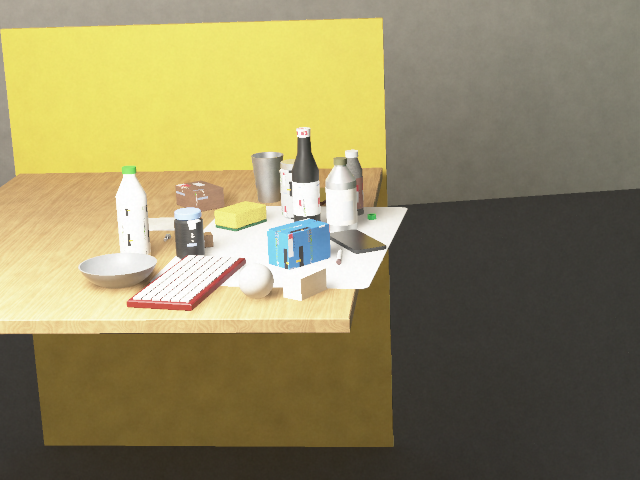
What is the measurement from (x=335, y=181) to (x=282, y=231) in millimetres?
277

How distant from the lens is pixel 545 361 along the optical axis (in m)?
4.265

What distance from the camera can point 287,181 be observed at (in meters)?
2.921

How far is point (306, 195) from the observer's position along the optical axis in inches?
110.24

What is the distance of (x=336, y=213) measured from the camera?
9.234 ft

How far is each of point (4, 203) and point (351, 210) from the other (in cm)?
95.3

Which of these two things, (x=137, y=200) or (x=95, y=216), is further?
(x=95, y=216)

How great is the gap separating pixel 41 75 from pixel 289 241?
1.236m

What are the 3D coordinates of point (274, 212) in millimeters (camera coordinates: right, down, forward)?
(-108, -65, 3016)

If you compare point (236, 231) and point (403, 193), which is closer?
point (236, 231)

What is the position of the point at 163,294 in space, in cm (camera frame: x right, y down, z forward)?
(-29.3, 10.2, 238.7)

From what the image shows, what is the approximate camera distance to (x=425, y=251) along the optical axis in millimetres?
5570

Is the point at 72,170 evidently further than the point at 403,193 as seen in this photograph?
No

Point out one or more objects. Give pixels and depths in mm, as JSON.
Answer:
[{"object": "bottle", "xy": [305, 180], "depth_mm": 2791}, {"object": "box", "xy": [298, 243], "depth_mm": 2567}]

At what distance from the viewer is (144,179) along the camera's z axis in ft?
11.211

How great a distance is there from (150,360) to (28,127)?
74.5cm

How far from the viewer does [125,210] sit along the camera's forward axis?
2.625 metres

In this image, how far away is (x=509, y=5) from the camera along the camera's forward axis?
6178 mm
